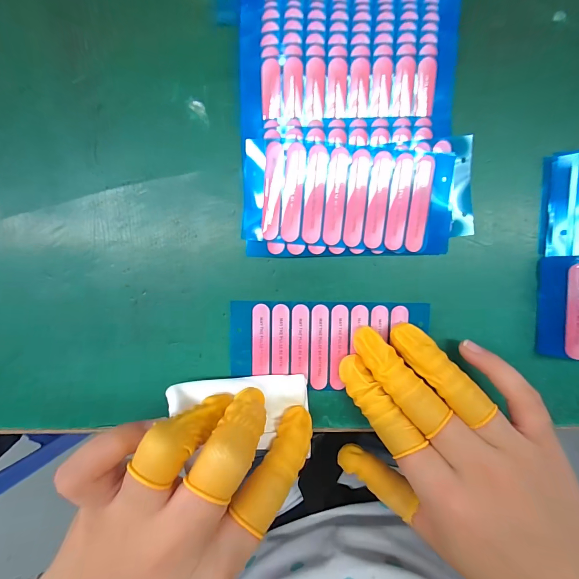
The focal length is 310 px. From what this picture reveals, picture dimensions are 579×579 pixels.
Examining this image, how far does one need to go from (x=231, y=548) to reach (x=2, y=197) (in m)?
0.219

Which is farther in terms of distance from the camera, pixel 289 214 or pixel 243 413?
pixel 289 214

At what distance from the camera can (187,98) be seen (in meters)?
0.176

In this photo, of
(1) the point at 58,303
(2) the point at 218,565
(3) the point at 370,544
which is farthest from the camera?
(3) the point at 370,544

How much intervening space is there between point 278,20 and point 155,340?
18.7 cm

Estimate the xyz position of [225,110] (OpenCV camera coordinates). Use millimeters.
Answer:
(-36, -102, 176)

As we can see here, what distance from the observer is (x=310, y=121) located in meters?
0.167

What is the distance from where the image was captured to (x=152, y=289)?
0.186m

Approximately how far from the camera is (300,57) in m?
0.159

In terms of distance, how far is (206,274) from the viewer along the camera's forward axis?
184mm

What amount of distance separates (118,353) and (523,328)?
0.246 m

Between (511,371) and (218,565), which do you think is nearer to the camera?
(218,565)

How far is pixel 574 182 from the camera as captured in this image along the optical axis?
16.7cm

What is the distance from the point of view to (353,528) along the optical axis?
0.250 metres

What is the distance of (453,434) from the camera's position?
0.156m

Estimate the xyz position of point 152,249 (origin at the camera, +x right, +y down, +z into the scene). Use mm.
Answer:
(-81, -24, 183)

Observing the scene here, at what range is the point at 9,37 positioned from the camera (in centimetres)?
17.1

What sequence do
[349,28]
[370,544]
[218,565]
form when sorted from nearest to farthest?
[218,565] → [349,28] → [370,544]

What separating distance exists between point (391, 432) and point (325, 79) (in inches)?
7.50

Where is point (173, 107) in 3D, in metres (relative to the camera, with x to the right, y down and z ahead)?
(-0.066, -0.104, 0.176)

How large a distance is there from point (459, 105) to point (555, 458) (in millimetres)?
192

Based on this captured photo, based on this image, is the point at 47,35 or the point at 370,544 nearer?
the point at 47,35

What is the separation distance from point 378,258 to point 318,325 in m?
0.053
